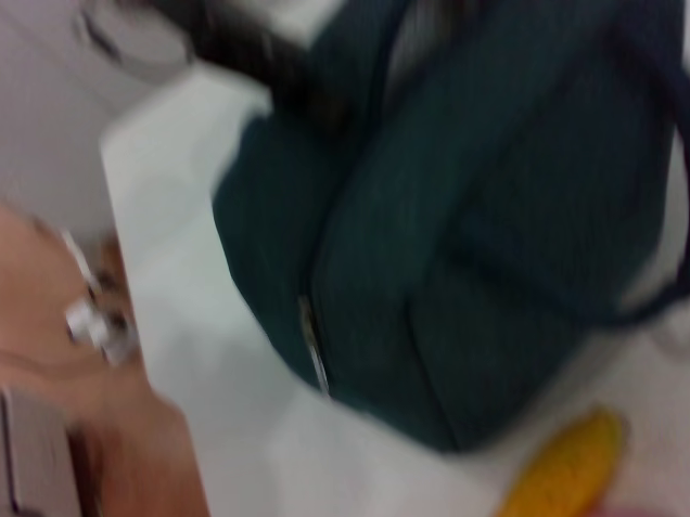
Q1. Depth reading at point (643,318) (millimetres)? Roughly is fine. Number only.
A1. 304

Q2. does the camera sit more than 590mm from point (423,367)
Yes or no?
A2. no

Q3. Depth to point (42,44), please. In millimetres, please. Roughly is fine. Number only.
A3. 1355

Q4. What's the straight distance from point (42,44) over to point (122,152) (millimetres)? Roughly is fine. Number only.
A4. 775

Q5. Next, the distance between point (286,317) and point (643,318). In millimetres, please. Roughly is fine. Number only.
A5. 165

